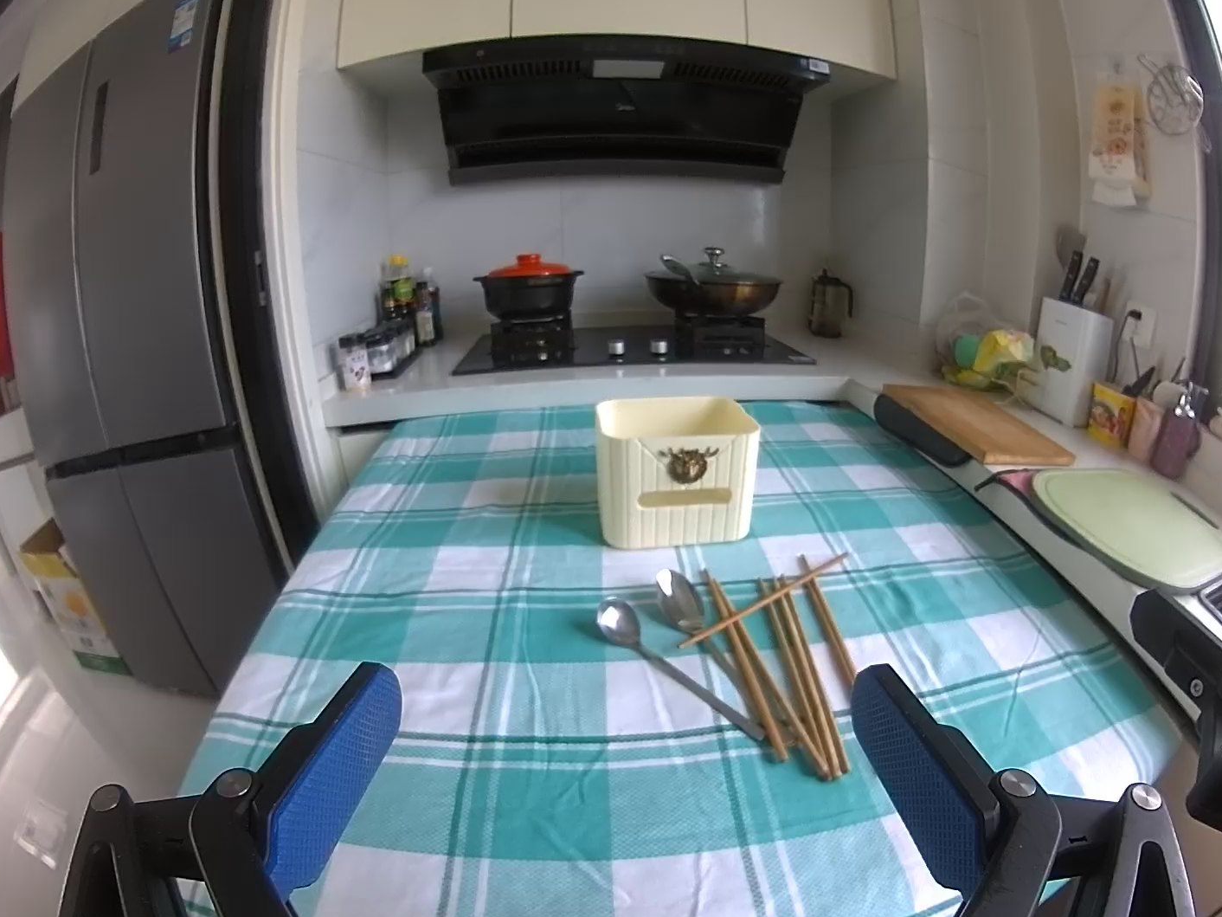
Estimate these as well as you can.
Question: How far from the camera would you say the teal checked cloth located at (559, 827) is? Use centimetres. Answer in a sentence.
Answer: The teal checked cloth located at (559, 827) is at a depth of 28.8 centimetres.

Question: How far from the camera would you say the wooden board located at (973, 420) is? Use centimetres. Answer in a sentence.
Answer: The wooden board located at (973, 420) is at a depth of 71.4 centimetres.

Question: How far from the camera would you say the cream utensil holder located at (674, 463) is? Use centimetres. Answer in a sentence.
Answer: The cream utensil holder located at (674, 463) is at a depth of 51.7 centimetres.

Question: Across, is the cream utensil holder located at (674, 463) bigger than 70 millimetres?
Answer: yes

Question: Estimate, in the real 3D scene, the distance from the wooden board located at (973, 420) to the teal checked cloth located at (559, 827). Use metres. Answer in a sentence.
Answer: From the wooden board located at (973, 420) to the teal checked cloth located at (559, 827) it is 0.809 metres.

